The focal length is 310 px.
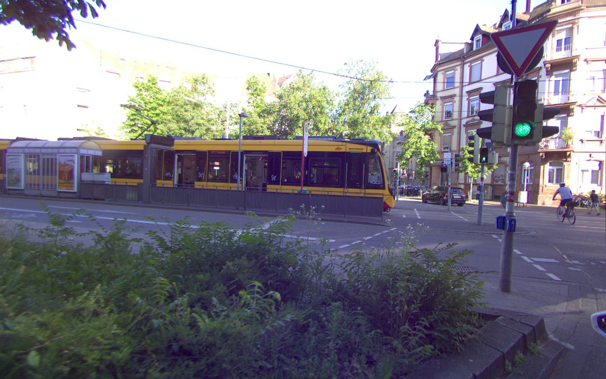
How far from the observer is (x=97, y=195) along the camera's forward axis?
1550 centimetres

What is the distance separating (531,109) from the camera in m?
4.58

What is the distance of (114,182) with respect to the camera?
49.6ft

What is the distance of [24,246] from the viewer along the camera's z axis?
14.4ft

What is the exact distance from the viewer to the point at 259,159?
17793 millimetres

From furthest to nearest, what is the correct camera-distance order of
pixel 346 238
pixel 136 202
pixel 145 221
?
pixel 136 202 → pixel 145 221 → pixel 346 238

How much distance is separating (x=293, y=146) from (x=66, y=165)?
11.8m

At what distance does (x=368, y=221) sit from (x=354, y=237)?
285 cm

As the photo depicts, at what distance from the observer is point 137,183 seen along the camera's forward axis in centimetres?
1488

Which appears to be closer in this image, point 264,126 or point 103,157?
point 103,157

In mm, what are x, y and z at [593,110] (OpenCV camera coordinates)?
(23788, -6490, 25683)

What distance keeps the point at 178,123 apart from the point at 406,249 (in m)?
36.5

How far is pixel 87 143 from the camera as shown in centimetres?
1645

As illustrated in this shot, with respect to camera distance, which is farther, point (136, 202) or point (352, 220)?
point (136, 202)

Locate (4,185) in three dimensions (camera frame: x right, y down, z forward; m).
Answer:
(-16.94, -0.33, 17.51)

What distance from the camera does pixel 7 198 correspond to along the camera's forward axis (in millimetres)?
14385

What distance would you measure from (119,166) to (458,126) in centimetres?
3474

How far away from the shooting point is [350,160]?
15.9 m

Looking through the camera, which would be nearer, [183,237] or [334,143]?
[183,237]

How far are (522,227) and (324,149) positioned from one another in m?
8.10

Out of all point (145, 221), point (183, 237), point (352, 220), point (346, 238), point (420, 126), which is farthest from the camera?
point (420, 126)

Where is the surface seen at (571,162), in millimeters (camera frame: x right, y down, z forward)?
(22449, -2403, 26197)

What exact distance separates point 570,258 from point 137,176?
18.7m
